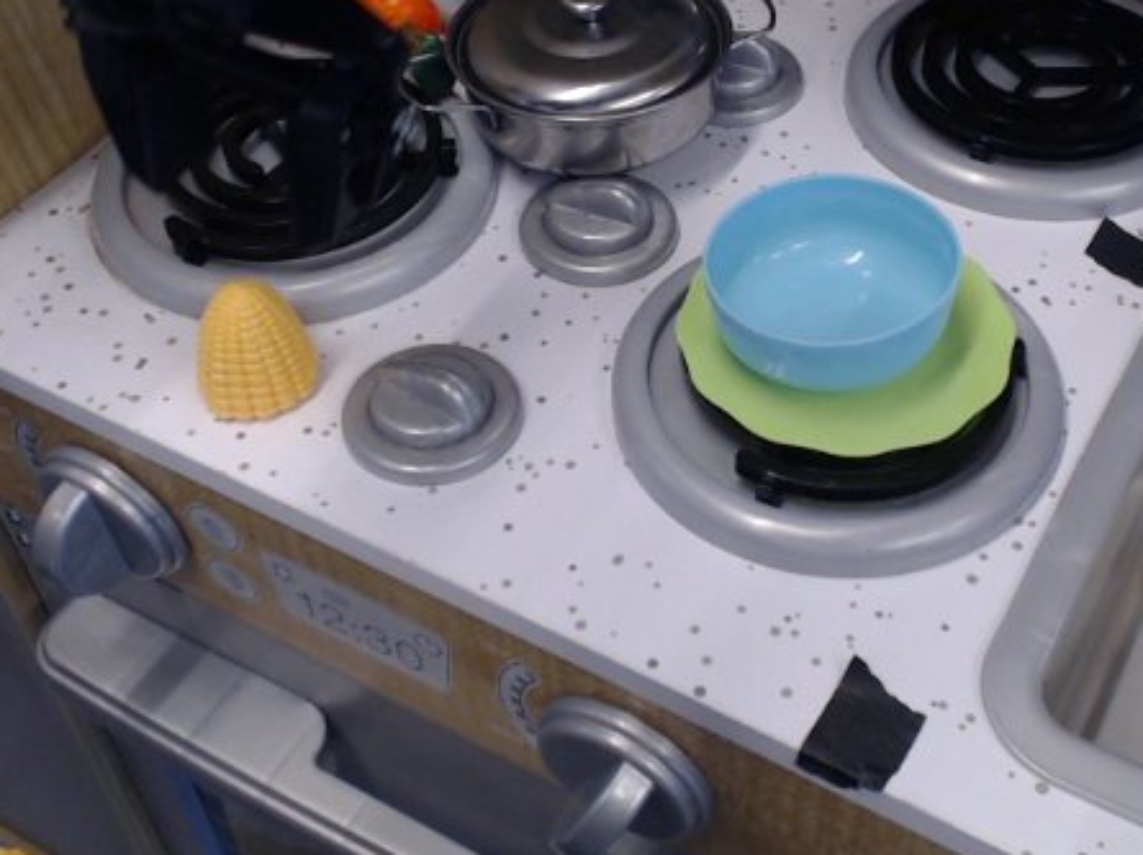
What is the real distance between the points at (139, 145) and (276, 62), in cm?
5.3
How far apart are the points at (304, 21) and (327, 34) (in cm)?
0.8
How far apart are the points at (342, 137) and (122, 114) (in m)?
0.07
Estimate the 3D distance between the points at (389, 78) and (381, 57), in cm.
0.9
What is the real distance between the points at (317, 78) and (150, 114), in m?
0.06
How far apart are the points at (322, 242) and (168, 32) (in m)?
0.07
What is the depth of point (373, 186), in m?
0.42
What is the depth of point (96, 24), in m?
0.39
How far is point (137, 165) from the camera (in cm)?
42.1
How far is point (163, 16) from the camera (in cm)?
40.2
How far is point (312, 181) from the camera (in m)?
0.39
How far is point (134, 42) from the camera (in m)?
0.40
